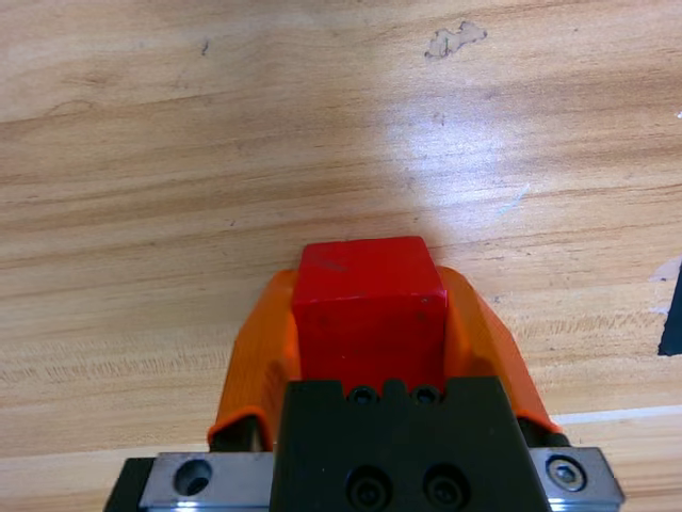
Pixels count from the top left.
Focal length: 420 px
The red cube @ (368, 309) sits 11 centimeters from the camera.
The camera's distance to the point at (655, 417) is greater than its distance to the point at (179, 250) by 3 centimeters.
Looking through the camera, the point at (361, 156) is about 13 centimeters away.
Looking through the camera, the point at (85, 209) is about 14 centimeters away.
